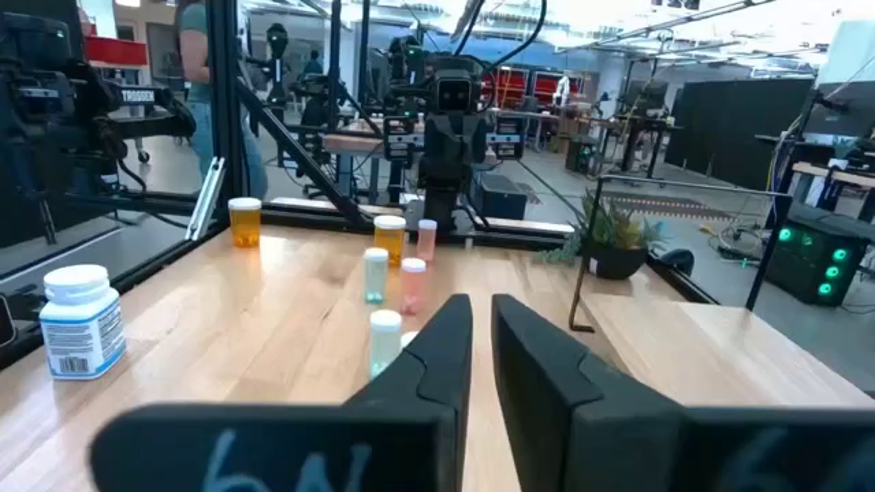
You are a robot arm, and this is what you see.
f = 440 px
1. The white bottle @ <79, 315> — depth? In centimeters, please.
33.7cm
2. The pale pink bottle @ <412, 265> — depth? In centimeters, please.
49.4cm
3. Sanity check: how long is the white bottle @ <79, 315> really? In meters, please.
0.091m
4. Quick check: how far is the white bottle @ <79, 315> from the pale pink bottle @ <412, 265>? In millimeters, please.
294mm
